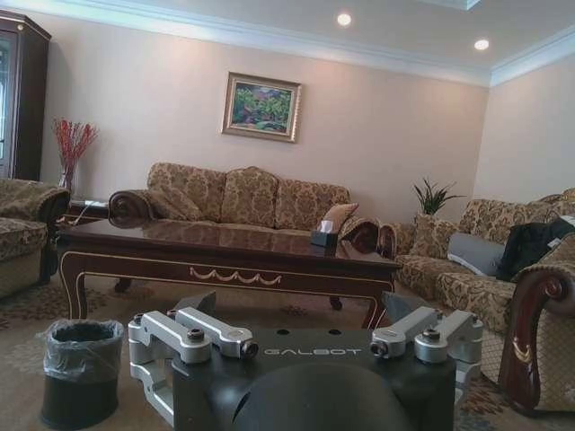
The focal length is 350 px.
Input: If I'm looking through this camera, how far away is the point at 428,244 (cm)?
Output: 265.5 cm
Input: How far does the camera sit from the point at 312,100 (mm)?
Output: 3878 mm
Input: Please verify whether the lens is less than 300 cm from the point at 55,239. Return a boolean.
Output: True
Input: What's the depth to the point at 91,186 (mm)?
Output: 3699 mm
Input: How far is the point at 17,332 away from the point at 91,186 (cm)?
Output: 234.4 cm
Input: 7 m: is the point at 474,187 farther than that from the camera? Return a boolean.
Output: False
